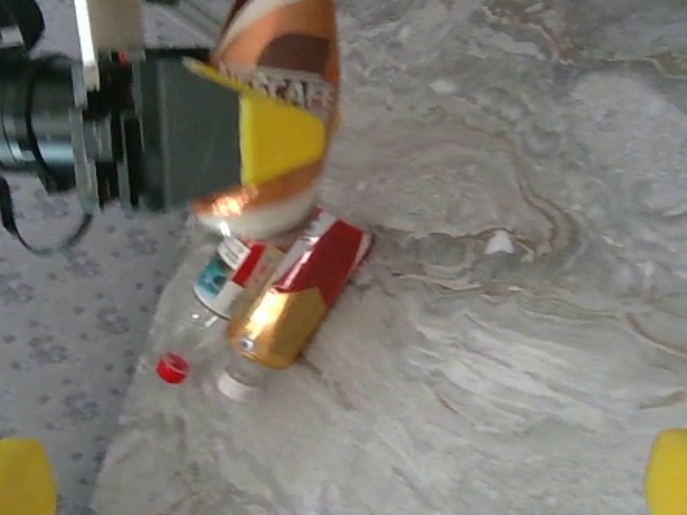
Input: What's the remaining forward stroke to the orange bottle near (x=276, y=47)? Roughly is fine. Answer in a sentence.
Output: The approach-axis offset between the TCP and the orange bottle near (x=276, y=47) is 19 centimeters.
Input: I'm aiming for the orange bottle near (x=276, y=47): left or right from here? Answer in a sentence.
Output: From the hand's current position, the orange bottle near (x=276, y=47) is to the left.
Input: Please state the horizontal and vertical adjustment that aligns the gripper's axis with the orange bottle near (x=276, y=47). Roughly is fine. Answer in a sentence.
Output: The sideways and vertical offset from the gripper's axis to the orange bottle near (x=276, y=47) is 3 centimeters left and 4 centimeters up.
